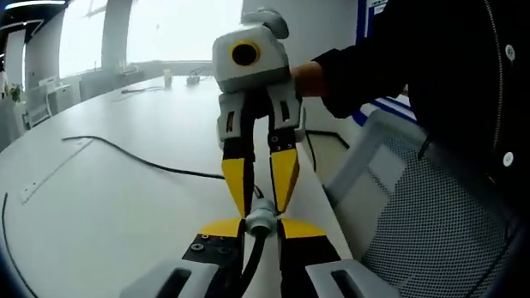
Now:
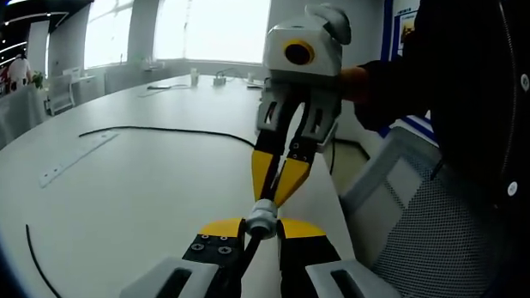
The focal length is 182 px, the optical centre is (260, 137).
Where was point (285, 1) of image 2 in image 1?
out of view
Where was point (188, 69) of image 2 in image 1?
[161, 71]
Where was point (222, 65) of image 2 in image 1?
[195, 65]
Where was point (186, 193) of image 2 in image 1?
[165, 196]
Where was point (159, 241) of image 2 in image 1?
[142, 249]
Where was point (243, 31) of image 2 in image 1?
[216, 29]
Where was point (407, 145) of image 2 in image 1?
[388, 131]
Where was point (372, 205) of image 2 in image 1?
[357, 193]
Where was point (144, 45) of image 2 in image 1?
[118, 48]
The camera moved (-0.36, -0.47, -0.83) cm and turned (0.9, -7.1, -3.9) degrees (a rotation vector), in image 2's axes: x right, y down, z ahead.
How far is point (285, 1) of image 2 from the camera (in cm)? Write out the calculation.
Match in image 1: out of view, so can't triangulate
Estimated depth: about 182.7 cm
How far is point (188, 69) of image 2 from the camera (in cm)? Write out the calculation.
Match in image 1: (161, 71)
Lens distortion: too large to triangulate
Estimated depth: about 237.1 cm
